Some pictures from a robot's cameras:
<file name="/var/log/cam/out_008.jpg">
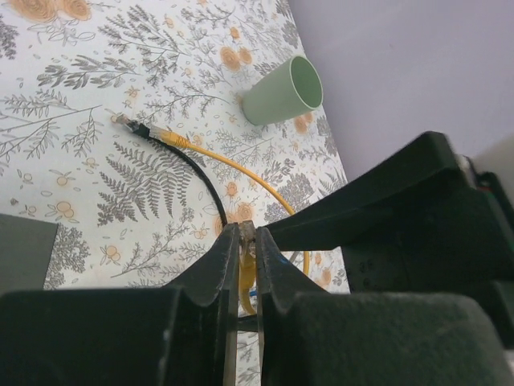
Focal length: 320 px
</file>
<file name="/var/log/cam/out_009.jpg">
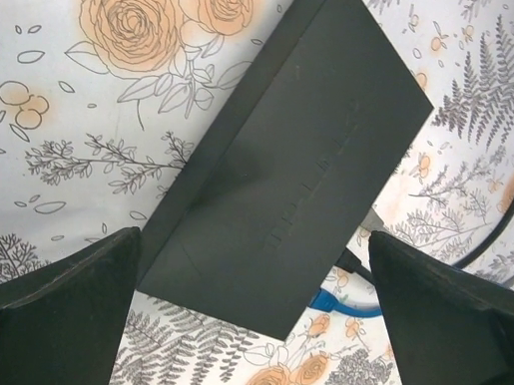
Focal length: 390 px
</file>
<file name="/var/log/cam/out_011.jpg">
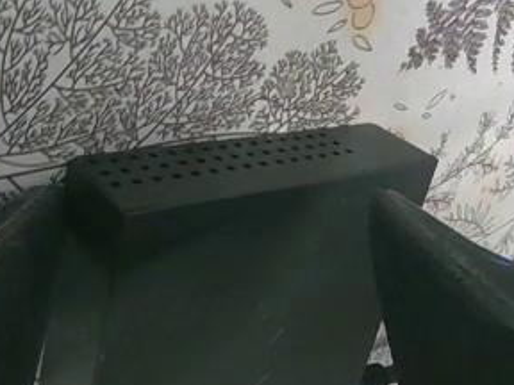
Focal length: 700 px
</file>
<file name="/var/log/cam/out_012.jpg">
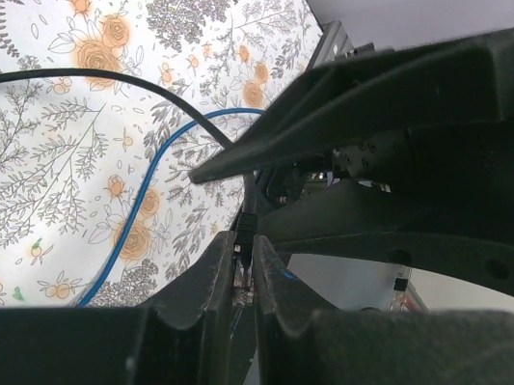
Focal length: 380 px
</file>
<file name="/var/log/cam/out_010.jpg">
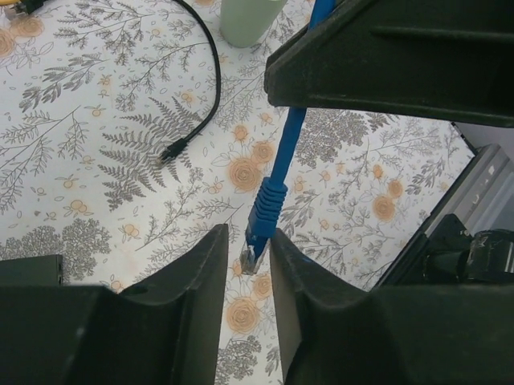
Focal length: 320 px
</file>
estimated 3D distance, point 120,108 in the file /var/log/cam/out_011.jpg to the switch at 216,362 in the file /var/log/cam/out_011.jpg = 65 millimetres
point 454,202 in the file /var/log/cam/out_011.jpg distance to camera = 267 millimetres
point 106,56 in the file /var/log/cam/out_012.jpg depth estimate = 359 millimetres
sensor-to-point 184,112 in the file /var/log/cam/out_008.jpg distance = 405 millimetres
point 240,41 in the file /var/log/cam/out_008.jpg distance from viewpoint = 517 millimetres
